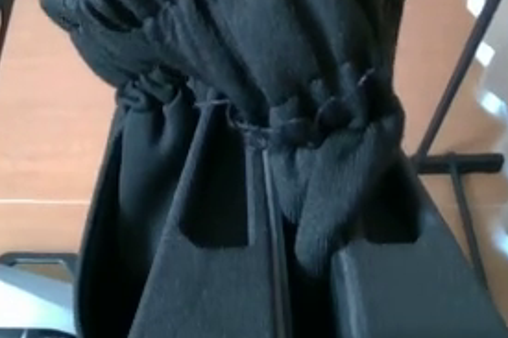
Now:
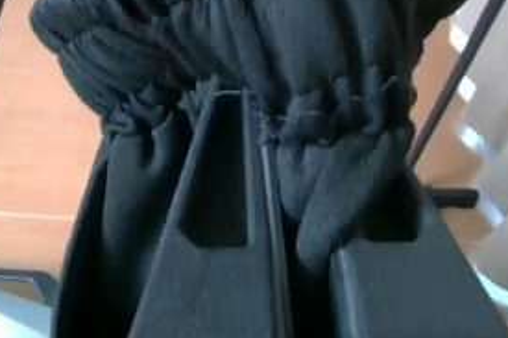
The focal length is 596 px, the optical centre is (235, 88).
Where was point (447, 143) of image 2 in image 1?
[469, 109]
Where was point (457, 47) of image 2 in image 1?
[473, 11]
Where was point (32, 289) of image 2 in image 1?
[63, 270]
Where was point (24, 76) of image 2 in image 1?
[38, 65]
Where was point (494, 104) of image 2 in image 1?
out of view
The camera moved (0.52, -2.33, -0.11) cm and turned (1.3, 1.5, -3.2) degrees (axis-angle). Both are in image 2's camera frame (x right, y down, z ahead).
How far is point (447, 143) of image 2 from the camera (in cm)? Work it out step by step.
Match in image 1: (469, 109)
Lens distortion: small
Corrected for the turn = (469, 109) rotated by (-1.3, -1.5, 3.2) degrees = (450, 135)
Parallax in y = 135 - 143 = -8 px, too small to triangulate
Depth by eye ≈ 155.7 cm
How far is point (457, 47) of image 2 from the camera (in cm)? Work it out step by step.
Match in image 1: (473, 11)
Lens distortion: small
Corrected for the turn = (473, 11) rotated by (-1.3, -1.5, 3.2) degrees = (458, 38)
Parallax in y = 38 - 47 = -9 px, too small to triangulate
Depth by eye ≈ 172.3 cm
